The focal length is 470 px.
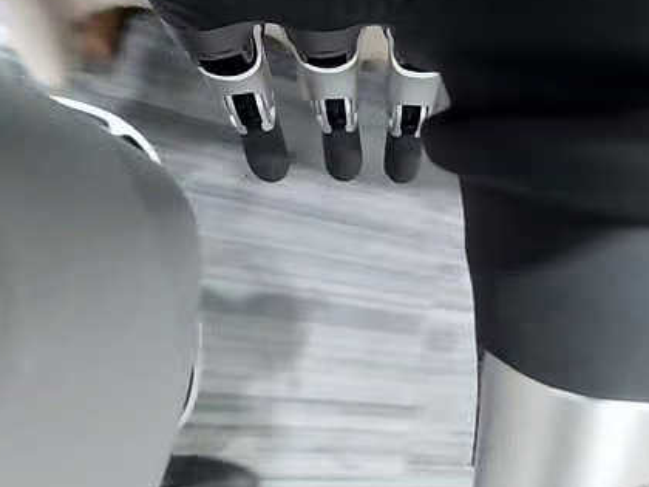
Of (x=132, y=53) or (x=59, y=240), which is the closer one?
(x=59, y=240)

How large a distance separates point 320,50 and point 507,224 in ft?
0.275

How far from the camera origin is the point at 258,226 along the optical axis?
0.590 meters

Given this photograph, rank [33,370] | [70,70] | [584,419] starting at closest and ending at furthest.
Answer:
[584,419], [33,370], [70,70]

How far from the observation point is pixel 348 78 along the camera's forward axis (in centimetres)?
15.0

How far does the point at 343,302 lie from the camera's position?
61.2 cm

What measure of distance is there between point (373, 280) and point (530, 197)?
0.562 metres

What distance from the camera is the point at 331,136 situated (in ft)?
0.587

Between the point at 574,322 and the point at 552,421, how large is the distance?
1.7cm

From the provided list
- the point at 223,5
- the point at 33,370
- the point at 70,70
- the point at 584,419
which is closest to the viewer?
the point at 584,419

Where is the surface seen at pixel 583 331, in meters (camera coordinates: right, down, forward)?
(0.036, 0.012, 0.061)

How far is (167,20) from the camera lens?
0.101 meters

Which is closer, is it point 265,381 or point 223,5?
point 223,5

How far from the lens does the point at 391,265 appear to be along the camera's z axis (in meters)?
0.619

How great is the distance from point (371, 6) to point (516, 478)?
3.26 inches

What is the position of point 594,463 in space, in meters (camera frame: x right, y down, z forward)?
(0.040, 0.033, 0.064)

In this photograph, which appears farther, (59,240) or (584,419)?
(59,240)

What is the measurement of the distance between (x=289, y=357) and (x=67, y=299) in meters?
0.493

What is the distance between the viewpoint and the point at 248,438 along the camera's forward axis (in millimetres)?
605

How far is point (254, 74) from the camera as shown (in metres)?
0.137

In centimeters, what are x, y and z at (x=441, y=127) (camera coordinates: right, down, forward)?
(1.7, -1.7, 6.8)

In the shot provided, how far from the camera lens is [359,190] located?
607 mm
